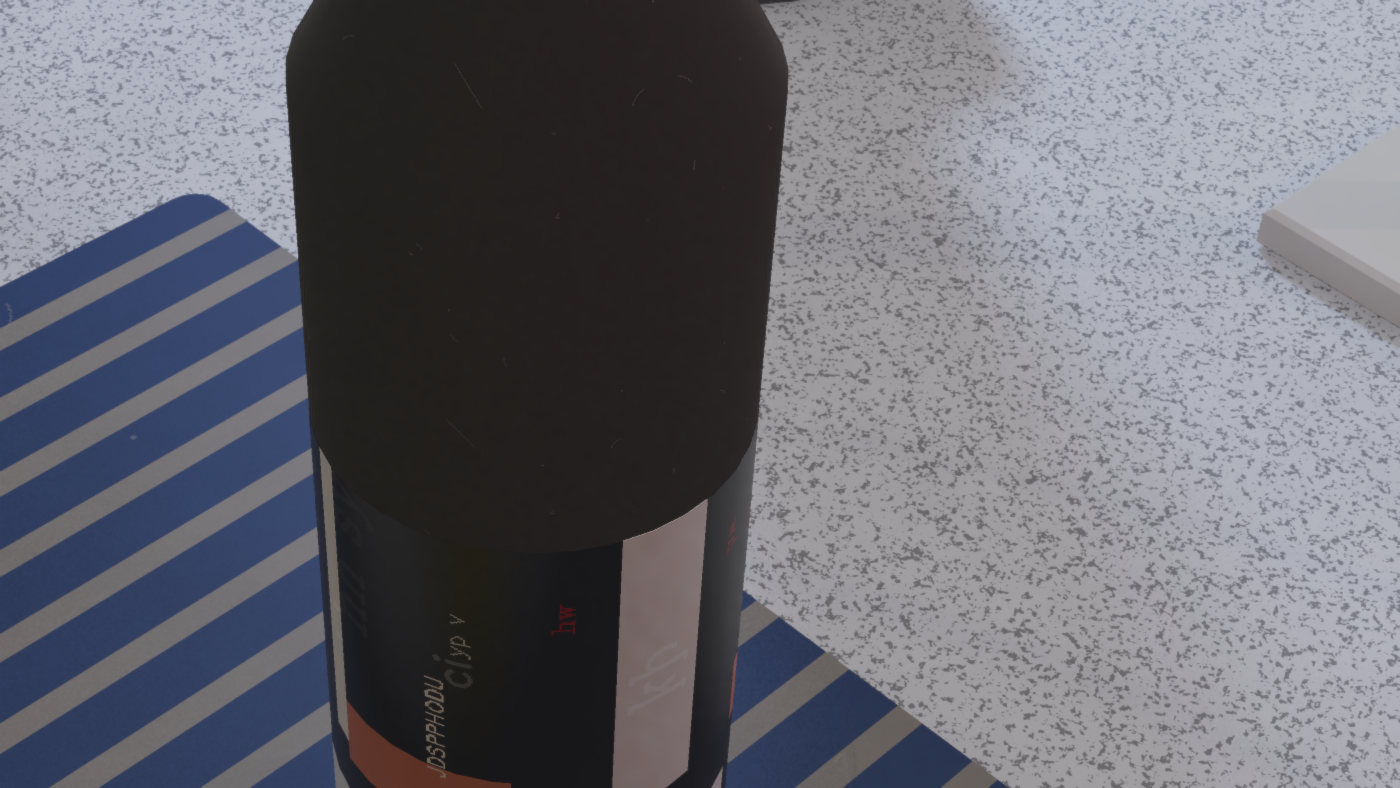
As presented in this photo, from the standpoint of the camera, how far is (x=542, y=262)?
418mm

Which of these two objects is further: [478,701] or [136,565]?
[136,565]

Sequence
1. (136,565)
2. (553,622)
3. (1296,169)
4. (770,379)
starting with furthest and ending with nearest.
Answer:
(1296,169)
(770,379)
(136,565)
(553,622)

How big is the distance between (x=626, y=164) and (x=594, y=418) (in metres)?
0.052

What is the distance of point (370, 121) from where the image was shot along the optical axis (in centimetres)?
41.6

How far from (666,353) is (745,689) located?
22.2 cm

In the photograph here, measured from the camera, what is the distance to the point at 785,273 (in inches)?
30.36

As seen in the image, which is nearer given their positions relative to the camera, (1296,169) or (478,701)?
(478,701)

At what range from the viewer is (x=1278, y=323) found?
0.766 meters

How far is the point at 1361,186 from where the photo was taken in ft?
2.603

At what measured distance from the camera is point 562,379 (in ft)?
1.432

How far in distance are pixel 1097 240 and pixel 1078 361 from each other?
0.192 feet

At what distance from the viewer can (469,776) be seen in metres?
0.510

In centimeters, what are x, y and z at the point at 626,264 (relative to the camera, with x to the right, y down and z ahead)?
(-1.2, -2.2, 42.2)

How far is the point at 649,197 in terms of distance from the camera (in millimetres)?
416

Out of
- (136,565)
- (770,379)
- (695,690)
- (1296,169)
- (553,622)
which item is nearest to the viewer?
(553,622)

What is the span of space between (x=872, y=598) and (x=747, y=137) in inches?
10.51

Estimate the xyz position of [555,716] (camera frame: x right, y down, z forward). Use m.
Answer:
(-0.028, 0.063, 0.496)

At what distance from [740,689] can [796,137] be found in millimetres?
237

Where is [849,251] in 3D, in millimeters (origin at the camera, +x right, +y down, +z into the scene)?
(46, -44, 781)

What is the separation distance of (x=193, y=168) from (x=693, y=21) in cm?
40.9

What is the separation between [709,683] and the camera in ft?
1.706

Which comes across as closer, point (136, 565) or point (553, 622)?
point (553, 622)
